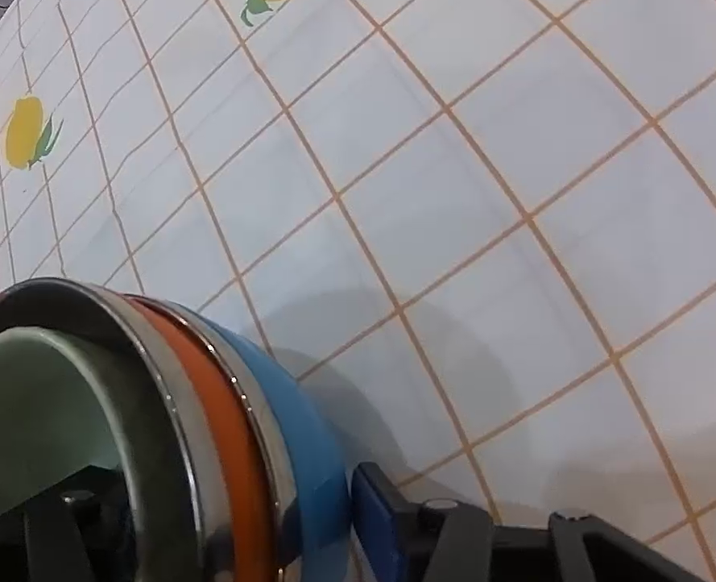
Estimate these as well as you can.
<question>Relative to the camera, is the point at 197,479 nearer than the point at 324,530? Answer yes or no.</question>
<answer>Yes</answer>
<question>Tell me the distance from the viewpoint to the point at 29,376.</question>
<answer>14.0 cm</answer>
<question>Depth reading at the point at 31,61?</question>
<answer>37.2 cm</answer>
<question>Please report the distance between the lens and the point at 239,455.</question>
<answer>11.1 cm</answer>
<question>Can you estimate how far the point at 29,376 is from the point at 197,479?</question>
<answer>7.1 cm</answer>
